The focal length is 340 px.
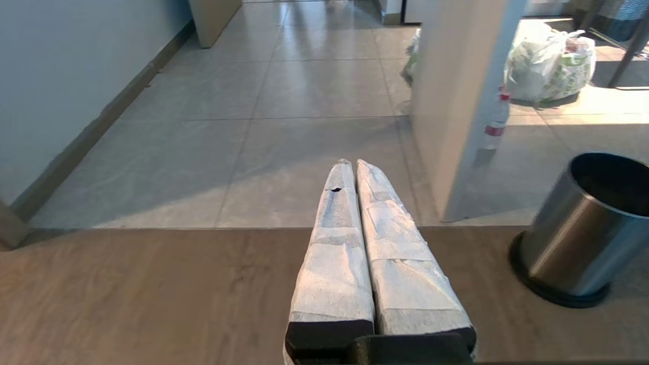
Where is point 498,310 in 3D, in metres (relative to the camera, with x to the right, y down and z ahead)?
(0.410, 0.302, 0.802)

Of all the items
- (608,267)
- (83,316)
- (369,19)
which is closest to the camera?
(608,267)

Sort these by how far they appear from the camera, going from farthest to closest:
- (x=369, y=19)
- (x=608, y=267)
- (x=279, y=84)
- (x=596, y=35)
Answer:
(x=369, y=19) > (x=596, y=35) > (x=279, y=84) > (x=608, y=267)

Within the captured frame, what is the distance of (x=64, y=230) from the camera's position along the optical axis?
3.339ft

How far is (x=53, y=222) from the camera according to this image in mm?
1044

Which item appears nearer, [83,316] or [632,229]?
[632,229]

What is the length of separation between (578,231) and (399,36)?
179.2 cm

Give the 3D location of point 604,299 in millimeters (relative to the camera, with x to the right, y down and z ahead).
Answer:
(670, 281, 812)

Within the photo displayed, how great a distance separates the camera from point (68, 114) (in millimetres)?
1238

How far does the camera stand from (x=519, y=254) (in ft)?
2.907

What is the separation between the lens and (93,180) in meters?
1.190

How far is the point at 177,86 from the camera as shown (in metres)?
1.726

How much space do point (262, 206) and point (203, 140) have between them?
47.5 centimetres

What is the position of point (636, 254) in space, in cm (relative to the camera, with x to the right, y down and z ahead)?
(63.7, 14.7, 69.6)

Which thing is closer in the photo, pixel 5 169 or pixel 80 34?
pixel 5 169

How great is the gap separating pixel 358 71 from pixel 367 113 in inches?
16.70

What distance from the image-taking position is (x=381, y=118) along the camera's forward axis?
1454mm

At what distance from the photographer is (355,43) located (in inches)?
83.30

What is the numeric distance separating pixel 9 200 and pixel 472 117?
130.6 cm

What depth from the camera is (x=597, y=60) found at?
1.846m

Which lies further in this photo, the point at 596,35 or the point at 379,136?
the point at 596,35

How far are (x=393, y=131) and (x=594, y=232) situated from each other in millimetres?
809

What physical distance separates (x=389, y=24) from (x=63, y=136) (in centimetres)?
199.5
